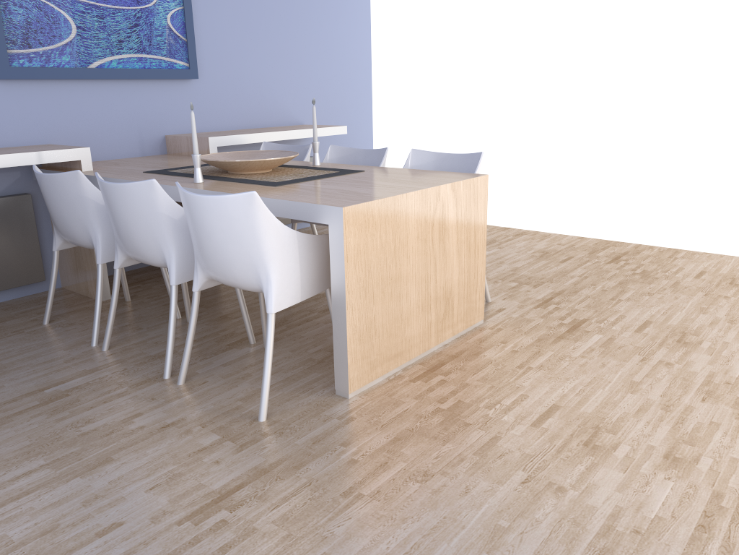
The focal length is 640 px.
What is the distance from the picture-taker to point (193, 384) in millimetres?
2528

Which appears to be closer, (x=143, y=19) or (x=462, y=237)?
(x=462, y=237)

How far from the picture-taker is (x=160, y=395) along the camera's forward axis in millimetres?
2436

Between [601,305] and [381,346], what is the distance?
4.73ft

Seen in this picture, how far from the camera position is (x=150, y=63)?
399cm

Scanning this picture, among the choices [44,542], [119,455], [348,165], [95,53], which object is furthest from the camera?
[95,53]

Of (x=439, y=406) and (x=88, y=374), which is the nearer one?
(x=439, y=406)

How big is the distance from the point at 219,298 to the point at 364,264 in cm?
152

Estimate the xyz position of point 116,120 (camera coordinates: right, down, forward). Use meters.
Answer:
(-1.56, -0.97, 3.95)

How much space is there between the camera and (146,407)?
234 centimetres

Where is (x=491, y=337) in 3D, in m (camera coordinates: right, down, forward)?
(0.56, 0.28, 2.93)

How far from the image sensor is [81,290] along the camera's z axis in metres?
3.69

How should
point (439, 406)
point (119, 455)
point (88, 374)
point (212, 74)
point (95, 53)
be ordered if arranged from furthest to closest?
point (212, 74) → point (95, 53) → point (88, 374) → point (439, 406) → point (119, 455)

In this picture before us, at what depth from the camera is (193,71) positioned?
4.23m

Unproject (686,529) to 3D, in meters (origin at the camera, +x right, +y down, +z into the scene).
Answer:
(0.81, 0.65, 1.64)

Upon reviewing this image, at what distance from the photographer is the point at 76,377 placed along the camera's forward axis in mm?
2609

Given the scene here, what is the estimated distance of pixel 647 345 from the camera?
2800mm

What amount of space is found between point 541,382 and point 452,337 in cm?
53

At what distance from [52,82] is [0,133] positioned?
1.36 feet

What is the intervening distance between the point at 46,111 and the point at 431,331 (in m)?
2.55

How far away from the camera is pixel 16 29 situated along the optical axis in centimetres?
337

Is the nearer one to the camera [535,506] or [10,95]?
[535,506]

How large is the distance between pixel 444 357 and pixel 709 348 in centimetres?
115
